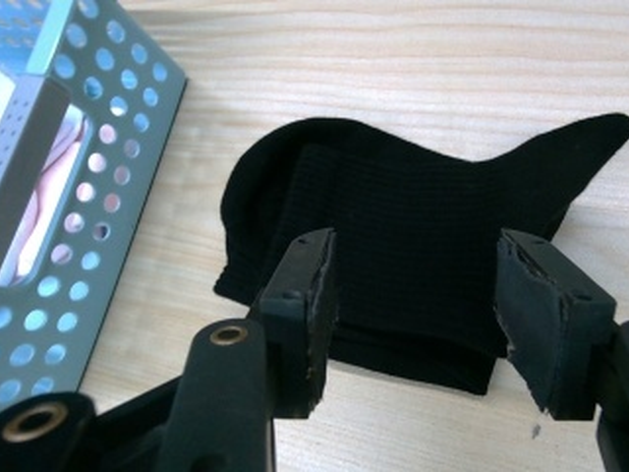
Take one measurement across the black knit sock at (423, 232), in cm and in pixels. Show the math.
Real size ≈ 10.2 cm
Edges: (422, 150), (425, 381)
Apparent size = sqrt((425 - 422)^2 + (381 - 150)^2) = 231 px
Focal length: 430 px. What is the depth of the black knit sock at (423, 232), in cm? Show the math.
Depth = focal length * real size / apparent size = 430 * 10.2 / 231 = 19.0 cm
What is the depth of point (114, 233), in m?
0.217
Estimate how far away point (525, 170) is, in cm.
18.1
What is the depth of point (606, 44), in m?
0.200
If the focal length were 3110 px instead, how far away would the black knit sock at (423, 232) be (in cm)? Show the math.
Depth = focal length * real size / apparent size = 3110 * 10.2 / 231 = 137.3 cm
